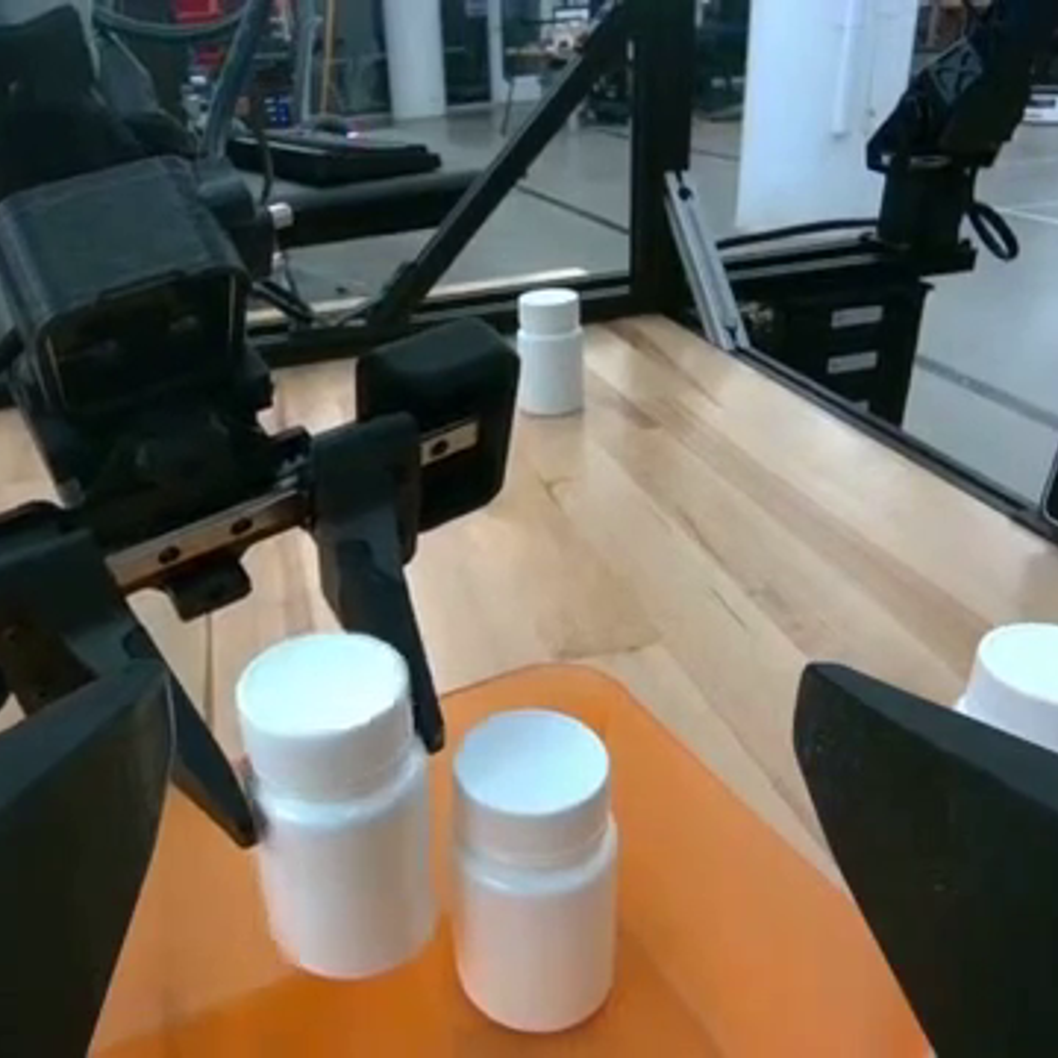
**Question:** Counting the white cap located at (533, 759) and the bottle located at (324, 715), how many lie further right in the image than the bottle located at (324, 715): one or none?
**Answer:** One.

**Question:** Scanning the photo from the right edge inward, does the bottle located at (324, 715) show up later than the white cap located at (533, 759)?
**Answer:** Yes.

